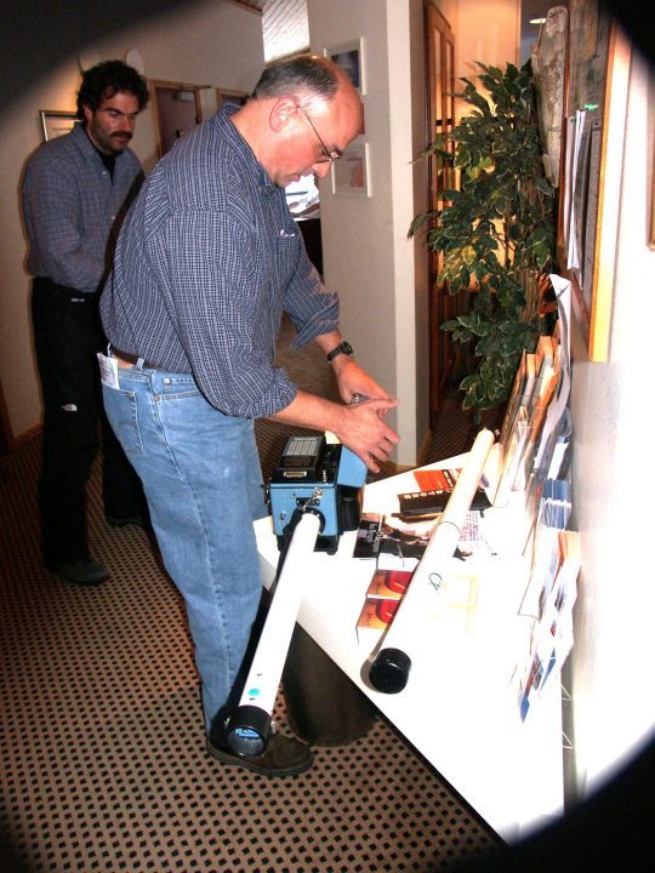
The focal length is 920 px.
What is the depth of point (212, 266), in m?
1.836
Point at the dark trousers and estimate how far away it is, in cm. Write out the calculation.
Location: (73, 423)
Edge pixels: (63, 287), (85, 554)
Apparent size = √((85 − 63)² + (554 − 287)²) = 268 px
Physical size ≈ 91.1 cm
Distance from the camera = focal length × physical size ÷ apparent size = 920 × 91.1 ÷ 268 = 312.7 cm
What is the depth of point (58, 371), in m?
3.053
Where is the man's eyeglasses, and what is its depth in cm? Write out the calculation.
Location: (323, 146)
Edge pixels: (297, 103), (334, 161)
Apparent size = √((334 − 297)² + (161 − 103)²) = 69 px
Physical size ≈ 15.2 cm
Distance from the camera = focal length × physical size ÷ apparent size = 920 × 15.2 ÷ 69 = 202.7 cm
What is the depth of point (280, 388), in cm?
196.9
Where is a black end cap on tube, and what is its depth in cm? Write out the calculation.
Location: (249, 731)
Edge pixels: (244, 757), (252, 706)
Apparent size = √((252 − 244)² + (757 − 706)²) = 52 px
Physical size ≈ 8.4 cm
Distance from the camera = focal length × physical size ÷ apparent size = 920 × 8.4 ÷ 52 = 148.6 cm
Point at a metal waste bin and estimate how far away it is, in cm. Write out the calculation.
Location: (322, 696)
Edge pixels: (291, 638), (349, 742)
Apparent size = √((349 − 291)² + (742 − 638)²) = 119 px
Physical size ≈ 31.2 cm
Distance from the camera = focal length × physical size ÷ apparent size = 920 × 31.2 ÷ 119 = 241.2 cm
